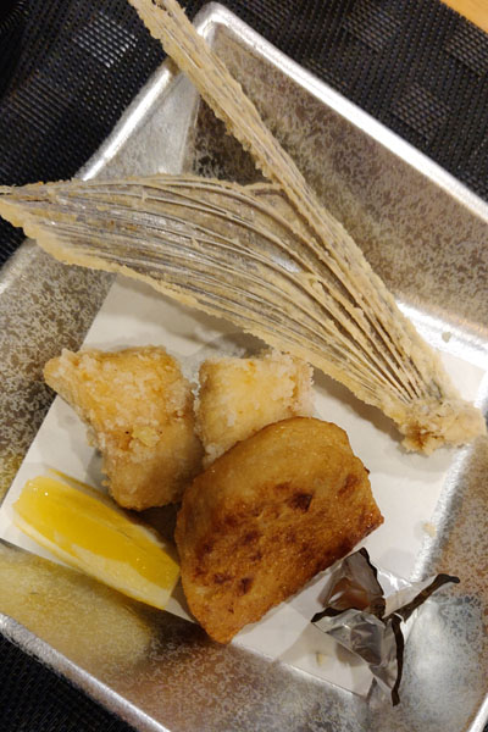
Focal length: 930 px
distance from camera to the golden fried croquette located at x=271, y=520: 24.4cm
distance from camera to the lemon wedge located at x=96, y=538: 26.2cm
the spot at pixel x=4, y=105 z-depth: 30.1cm
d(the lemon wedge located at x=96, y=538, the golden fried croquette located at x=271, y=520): 5.3cm
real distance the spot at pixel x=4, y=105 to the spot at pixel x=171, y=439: 12.5cm
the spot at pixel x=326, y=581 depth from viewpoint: 27.6cm
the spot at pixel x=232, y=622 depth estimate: 25.7cm
